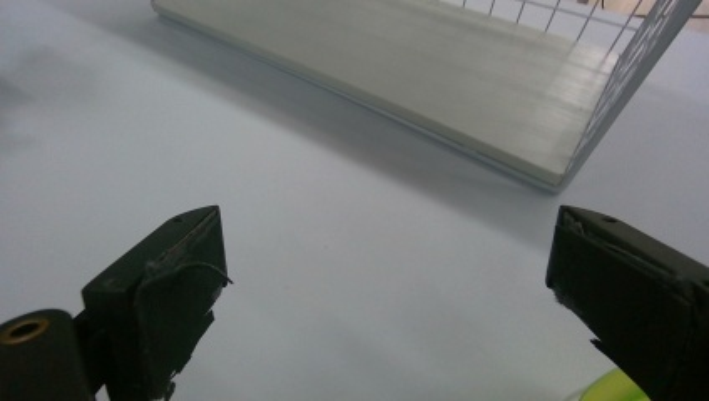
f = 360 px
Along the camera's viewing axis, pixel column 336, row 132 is 256 millimetres out.
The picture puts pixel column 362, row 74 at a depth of 270 millimetres.
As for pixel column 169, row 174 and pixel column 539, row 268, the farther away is pixel column 169, row 174.
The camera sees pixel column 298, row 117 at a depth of 266 millimetres.
